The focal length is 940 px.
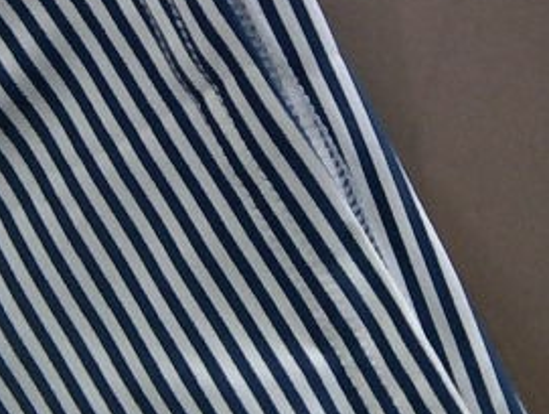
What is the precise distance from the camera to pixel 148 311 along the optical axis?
0.746 feet

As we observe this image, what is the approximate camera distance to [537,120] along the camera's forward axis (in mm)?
226

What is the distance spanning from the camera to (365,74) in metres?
0.223

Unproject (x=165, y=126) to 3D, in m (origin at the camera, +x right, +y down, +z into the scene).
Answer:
(-0.026, -0.019, 0.219)

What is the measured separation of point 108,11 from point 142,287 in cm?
6.6

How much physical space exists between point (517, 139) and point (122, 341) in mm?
105

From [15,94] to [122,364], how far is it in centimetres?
7.0

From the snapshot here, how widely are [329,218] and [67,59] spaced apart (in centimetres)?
7.2

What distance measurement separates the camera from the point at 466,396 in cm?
22.9

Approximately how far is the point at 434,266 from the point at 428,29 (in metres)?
0.056

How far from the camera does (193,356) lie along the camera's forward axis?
0.228 metres

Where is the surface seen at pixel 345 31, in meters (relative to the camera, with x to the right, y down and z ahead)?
(0.017, -0.042, 0.222)

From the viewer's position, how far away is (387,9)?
0.222 meters

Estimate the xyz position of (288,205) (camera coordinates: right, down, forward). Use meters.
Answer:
(0.003, 0.000, 0.222)

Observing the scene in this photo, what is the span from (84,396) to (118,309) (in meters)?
0.023

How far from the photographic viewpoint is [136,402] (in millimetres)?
229

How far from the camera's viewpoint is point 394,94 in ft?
0.736

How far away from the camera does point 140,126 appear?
0.219m
